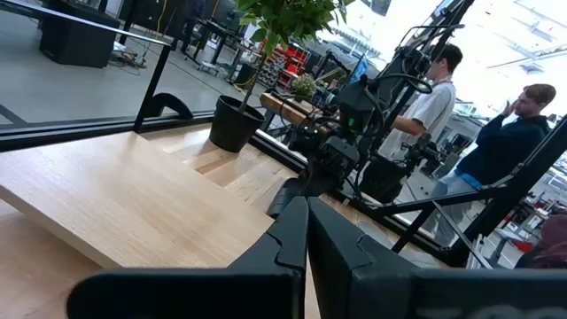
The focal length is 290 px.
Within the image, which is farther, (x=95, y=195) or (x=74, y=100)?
(x=74, y=100)

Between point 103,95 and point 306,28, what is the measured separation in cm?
291.7

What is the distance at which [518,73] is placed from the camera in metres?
3.79

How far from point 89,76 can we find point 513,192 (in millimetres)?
3649

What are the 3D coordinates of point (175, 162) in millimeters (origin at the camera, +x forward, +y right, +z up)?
(419, -161, -1)

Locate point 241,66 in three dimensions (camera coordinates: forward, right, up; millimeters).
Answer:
(4554, -703, 1510)

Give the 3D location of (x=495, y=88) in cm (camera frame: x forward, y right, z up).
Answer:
(389.3, 288.2, 101.1)

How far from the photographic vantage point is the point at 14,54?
2.61 metres

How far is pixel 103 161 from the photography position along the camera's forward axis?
0.34 metres

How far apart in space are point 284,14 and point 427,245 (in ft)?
2.15

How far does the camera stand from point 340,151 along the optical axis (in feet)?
1.69

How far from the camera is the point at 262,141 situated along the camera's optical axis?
831mm

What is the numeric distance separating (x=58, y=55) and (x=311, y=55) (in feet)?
9.49

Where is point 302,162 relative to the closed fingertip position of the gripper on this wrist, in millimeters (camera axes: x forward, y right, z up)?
(721, 39, 17)

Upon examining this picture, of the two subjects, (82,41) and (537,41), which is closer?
(82,41)

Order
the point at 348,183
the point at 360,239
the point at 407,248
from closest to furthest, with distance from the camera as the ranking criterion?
the point at 360,239, the point at 407,248, the point at 348,183

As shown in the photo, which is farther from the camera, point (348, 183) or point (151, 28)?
point (151, 28)

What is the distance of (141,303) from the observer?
0.113ft

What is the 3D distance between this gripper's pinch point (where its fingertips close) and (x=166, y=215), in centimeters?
24.6

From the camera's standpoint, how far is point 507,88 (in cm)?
386.1

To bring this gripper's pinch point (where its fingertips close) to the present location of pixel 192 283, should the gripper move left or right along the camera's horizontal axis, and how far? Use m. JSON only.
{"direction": "left", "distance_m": 0.021}

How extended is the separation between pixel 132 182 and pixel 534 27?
5025 millimetres

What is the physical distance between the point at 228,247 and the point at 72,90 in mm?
2989

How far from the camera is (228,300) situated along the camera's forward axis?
0.04 metres

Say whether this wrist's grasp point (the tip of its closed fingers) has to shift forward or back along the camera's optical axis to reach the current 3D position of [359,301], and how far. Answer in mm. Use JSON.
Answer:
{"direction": "back", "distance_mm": 53}

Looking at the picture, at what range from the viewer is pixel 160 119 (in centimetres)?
60.2

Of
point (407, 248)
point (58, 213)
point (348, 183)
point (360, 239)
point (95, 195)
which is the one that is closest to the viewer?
point (360, 239)
